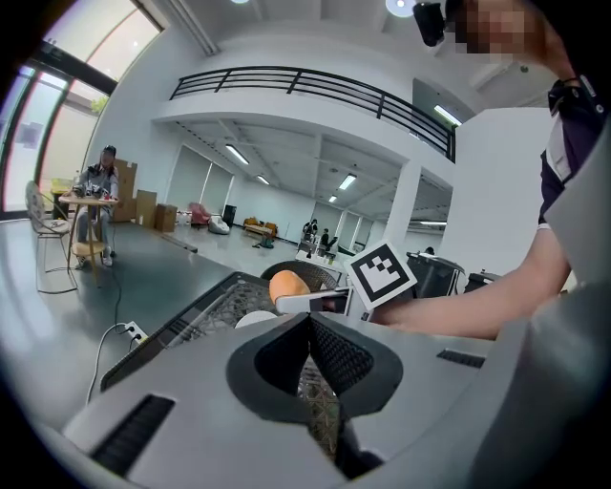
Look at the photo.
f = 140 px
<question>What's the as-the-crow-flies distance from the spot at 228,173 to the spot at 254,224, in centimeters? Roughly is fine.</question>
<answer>257 cm.</answer>
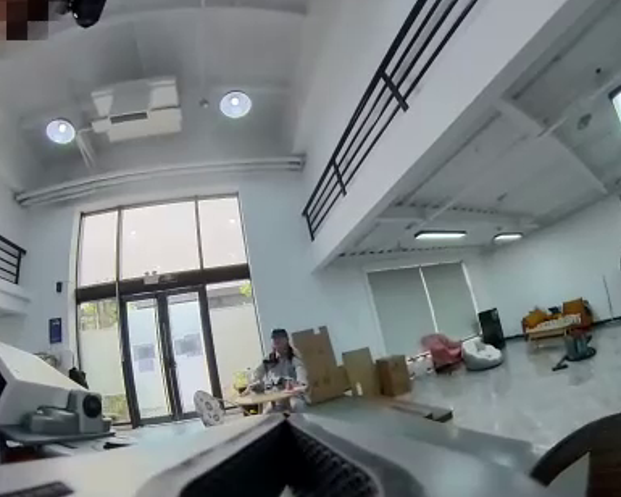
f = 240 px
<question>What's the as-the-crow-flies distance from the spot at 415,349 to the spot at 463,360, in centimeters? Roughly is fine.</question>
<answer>104 cm.</answer>
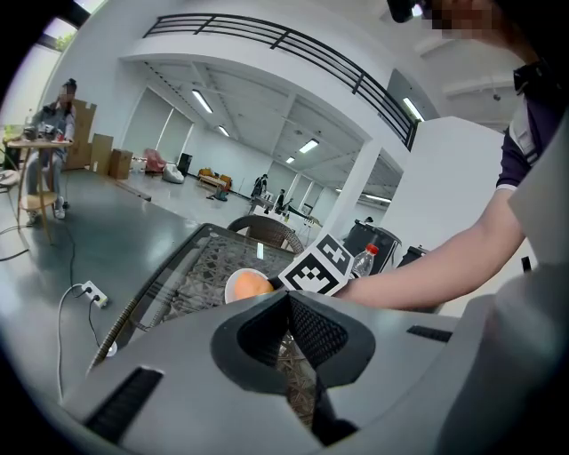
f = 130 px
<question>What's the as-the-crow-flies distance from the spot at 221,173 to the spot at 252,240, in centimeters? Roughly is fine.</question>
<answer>571 cm.</answer>
